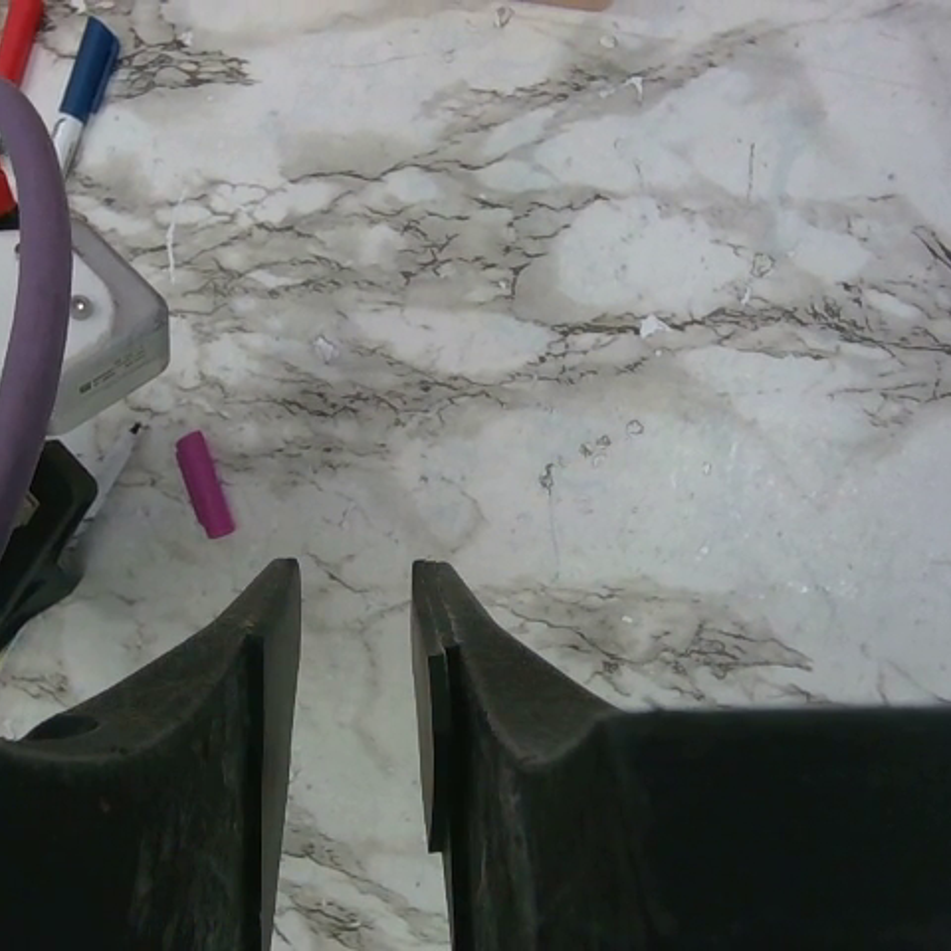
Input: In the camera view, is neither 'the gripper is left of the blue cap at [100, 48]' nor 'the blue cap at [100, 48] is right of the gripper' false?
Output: No.
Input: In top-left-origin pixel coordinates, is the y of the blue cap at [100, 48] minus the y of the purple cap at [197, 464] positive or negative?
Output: Negative.
